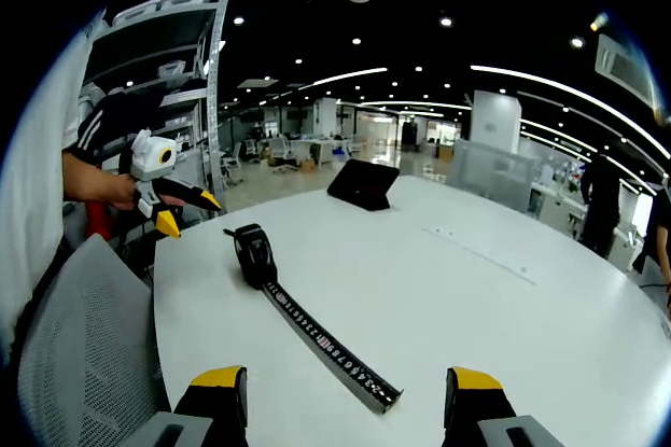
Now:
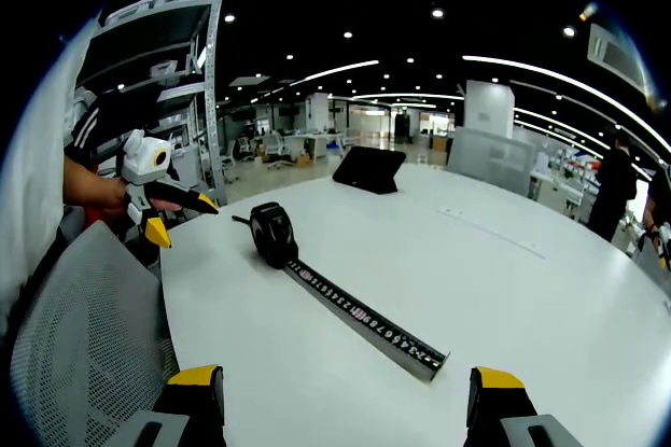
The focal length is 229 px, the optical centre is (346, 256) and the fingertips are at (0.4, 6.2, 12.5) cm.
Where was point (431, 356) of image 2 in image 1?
[385, 390]
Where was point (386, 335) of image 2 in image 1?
[345, 366]
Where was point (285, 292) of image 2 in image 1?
[262, 313]
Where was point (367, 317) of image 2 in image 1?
[331, 346]
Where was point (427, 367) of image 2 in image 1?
[379, 402]
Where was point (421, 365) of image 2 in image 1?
[374, 399]
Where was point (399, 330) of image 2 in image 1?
[358, 362]
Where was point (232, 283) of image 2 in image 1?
[215, 299]
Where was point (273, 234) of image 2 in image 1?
[252, 256]
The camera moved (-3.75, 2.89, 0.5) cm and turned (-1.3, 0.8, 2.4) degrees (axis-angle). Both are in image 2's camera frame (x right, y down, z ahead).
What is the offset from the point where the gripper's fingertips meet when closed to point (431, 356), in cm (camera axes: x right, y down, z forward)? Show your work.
In image 1: (385, 390)
Lens distortion: too large to triangulate
Depth by eye ≈ 18.3 cm
Right of the camera ≈ 7.7 cm
Down from the camera ≈ 9.0 cm
Offset = (right, down, depth) − fingertips = (7.7, 9.0, 18.3) − (0.4, 6.2, 12.5) = (7.3, 2.8, 5.8) cm
Between the fingers? no
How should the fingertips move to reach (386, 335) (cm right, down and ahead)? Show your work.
In image 1: (345, 366)
Lens distortion: small
Without the rotation = (345, 366) rotated by (1.3, -0.8, -2.4) degrees = (346, 360)
Shift in x = 346 − 386 = -40 px
Pixels from centre = 346 − 346 = 0 px
Depth = (focal length × move right − pixels from centre × move ahead) / shift = (229 × (-3.75) − 0 × 0.5) / (-40) = (-858.75 − 0) / (-40) = -858.75 / (-40) = 21.5 cm
Right of the camera ≈ 4.0 cm
Down from the camera ≈ 7.8 cm
Offset = (right, down, depth) − fingertips = (4.0, 7.8, 21.5) − (0.4, 6.2, 12.5) = (3.6, 1.6, 9.0) cm
Between the fingers? no
